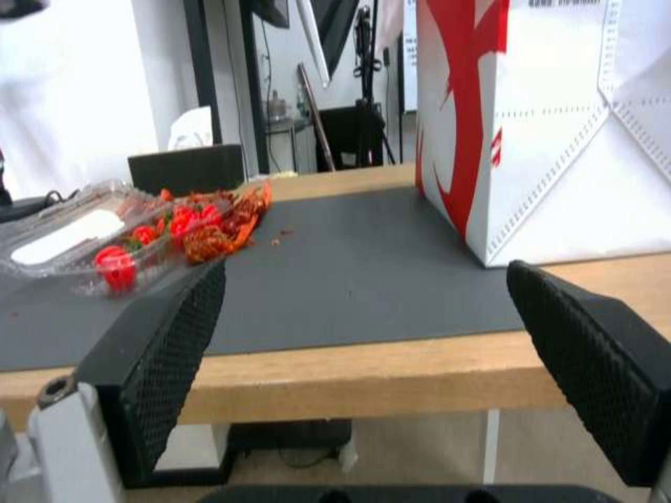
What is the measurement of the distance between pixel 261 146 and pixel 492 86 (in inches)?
50.01

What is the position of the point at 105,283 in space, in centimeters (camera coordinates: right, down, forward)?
(-23.3, 2.5, 33.2)

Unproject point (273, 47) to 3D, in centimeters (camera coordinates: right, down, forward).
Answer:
(-51.1, -119.6, 263.8)

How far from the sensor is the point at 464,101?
30.3 centimetres

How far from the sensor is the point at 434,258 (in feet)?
1.018

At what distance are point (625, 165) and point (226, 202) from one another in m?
0.454

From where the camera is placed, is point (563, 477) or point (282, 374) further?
point (563, 477)

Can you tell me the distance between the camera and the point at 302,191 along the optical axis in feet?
2.177

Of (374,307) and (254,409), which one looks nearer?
(254,409)

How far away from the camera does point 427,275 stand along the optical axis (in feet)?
0.922

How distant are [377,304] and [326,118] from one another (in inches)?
103.37

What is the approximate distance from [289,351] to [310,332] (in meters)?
0.019

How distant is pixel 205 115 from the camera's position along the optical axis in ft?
2.576

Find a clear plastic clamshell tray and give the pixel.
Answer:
(67,240)

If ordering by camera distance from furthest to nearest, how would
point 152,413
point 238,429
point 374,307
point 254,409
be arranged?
point 238,429 > point 374,307 > point 254,409 > point 152,413

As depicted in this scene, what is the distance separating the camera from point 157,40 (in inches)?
34.56

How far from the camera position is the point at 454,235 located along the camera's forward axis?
1.165ft

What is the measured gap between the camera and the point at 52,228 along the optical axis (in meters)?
0.424
